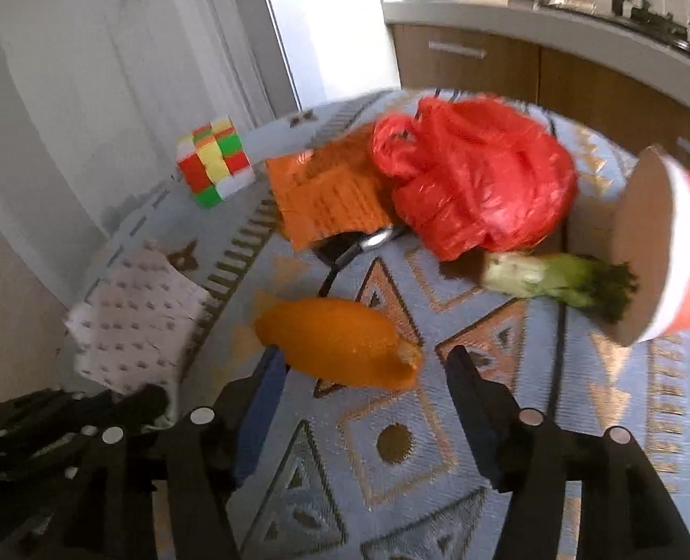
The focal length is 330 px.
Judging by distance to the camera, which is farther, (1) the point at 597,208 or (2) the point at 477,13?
(2) the point at 477,13

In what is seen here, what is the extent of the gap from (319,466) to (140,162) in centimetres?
100.7

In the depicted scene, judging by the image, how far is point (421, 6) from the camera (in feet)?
1.44

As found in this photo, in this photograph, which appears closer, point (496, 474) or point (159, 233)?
point (496, 474)

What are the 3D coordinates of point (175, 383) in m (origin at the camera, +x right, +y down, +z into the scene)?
(-0.092, 0.055, 0.151)

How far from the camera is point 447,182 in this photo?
5.47 inches

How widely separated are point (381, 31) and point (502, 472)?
789 millimetres

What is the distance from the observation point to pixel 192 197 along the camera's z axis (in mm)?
288

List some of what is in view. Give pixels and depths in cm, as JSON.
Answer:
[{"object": "colour cube", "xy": [214, 169], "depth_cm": 24.4}, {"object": "green vegetable stub", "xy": [555, 275], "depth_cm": 13.5}, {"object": "red plastic bag", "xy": [475, 180], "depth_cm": 13.2}, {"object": "orange paper sheet", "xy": [327, 196], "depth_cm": 18.1}, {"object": "orange peel", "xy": [338, 343], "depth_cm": 13.6}]

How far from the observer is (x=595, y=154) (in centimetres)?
19.4

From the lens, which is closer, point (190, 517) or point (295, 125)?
point (190, 517)

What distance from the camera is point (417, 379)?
0.14 metres

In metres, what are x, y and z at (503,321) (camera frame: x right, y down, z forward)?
(0.079, 0.021, 0.150)

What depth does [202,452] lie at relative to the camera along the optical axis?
65 mm

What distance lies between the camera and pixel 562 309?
14.1cm

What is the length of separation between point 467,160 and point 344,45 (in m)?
0.62

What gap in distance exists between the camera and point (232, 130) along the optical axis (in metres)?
0.23

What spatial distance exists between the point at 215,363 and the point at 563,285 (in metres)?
0.19
